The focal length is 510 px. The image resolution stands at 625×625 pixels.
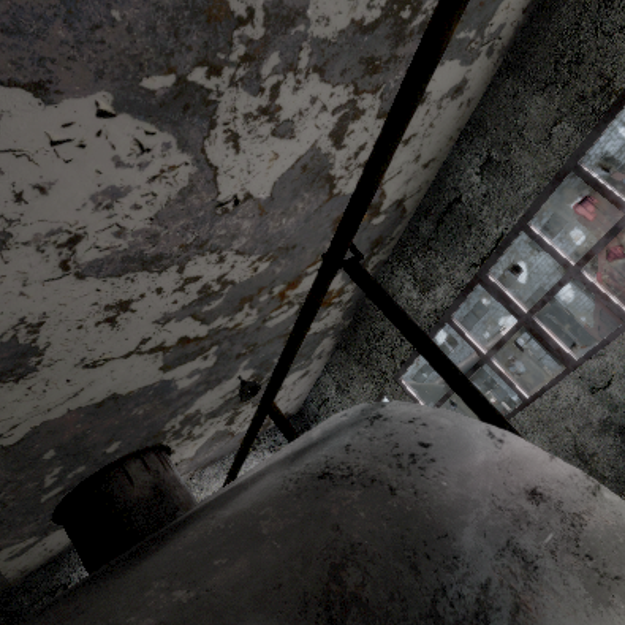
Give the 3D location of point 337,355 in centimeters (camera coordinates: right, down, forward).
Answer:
(72, 122, 1430)

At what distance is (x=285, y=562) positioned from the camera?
1943 millimetres

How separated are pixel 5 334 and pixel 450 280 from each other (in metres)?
7.92

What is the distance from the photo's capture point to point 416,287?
36.6 ft

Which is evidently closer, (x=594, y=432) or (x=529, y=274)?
(x=594, y=432)

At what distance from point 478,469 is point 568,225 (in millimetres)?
33698

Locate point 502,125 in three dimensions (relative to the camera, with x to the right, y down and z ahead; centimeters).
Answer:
(317, -311, 848)

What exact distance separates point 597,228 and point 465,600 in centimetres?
1545

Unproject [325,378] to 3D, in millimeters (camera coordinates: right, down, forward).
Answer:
(388, 2011, 15222)

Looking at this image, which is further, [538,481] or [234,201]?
[234,201]

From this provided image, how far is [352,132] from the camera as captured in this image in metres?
6.94

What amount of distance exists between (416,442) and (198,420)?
977 centimetres

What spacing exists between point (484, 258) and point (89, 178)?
724 cm

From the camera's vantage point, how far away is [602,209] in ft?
48.5

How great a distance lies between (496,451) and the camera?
7.67ft

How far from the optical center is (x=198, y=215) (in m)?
6.20

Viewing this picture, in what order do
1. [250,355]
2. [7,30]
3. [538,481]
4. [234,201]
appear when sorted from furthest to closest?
[250,355]
[234,201]
[7,30]
[538,481]

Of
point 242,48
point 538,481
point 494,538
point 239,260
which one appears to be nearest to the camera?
point 494,538

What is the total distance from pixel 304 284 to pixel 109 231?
469cm

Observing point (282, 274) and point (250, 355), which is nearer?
point (282, 274)

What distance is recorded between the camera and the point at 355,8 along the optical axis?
17.4 feet

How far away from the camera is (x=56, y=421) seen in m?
7.66

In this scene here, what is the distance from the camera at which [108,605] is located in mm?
1980
